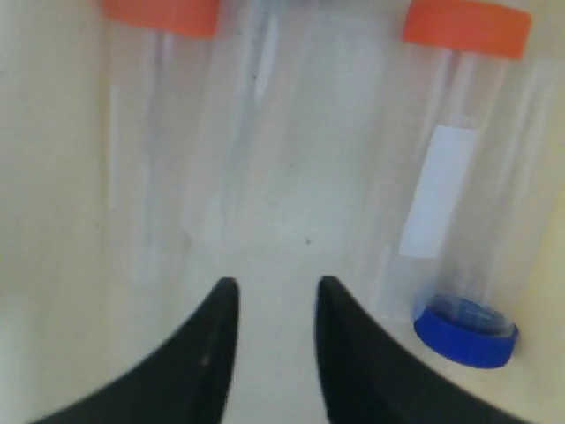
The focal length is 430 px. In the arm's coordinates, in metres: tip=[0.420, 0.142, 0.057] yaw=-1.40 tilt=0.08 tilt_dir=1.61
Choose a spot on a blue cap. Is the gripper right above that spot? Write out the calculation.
Blue cap: at (465, 334)
Going straight down, the gripper lands at: (289, 231)
Gap right in the picture ≈ 0.065 m
Gap up in the picture ≈ -0.028 m
Picture right, in the arm's axes = (cos(yaw), sin(yaw)) = (cos(-1.40), sin(-1.40)) = (0.170, -0.985)
Picture up, in the arm's axes = (-sin(yaw), cos(yaw)) = (0.985, 0.170)
Move = gap right × picture right + gap up × picture up = 0.065 × (0.170, -0.985) + (-0.028) × (0.985, 0.170) = (-0.017, -0.069) m
New position = tip + move = (0.420, 0.142) + (-0.017, -0.069) = (0.403, 0.073) m
Length of the move = √((-0.017)² + (-0.069)²) = 0.071 m
Lined up (within 0.02 m)? 0.071 ≥ 0.02, so no
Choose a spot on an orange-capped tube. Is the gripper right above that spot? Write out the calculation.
Orange-capped tube: at (437, 189)
Going straight down, the gripper lands at: (289, 231)
Gap right in the picture ≈ 0.052 m
Gap up in the picture ≈ 0.019 m
Picture right, in the arm's axes = (cos(yaw), sin(yaw)) = (cos(-1.40), sin(-1.40)) = (0.170, -0.985)
Picture up, in the arm's axes = (-sin(yaw), cos(yaw)) = (0.985, 0.170)
Move = gap right × picture right + gap up × picture up = 0.052 × (0.170, -0.985) + 0.019 × (0.985, 0.170) = (0.028, -0.048) m
New position = tip + move = (0.420, 0.142) + (0.028, -0.048) = (0.448, 0.094) m
Length of the move = √(0.028² + (-0.048)²) = 0.056 m
Lined up (within 0.02 m)? 0.056 ≥ 0.02, so no
